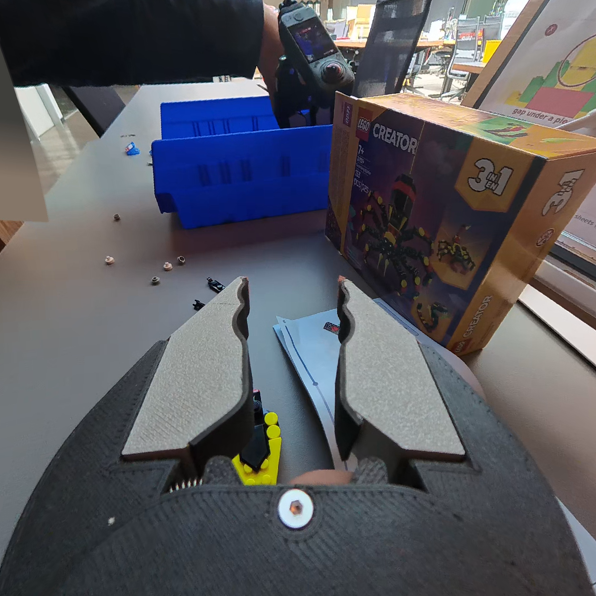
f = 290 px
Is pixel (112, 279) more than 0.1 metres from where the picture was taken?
yes
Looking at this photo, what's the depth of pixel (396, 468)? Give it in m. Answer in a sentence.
It's 0.063 metres away.
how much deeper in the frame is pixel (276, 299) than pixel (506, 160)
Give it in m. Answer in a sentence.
That's about 0.131 metres.
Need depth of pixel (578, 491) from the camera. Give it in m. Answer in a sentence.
It's roughly 0.153 metres from the lens.
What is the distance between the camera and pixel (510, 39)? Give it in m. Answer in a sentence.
It's roughly 0.237 metres from the lens.
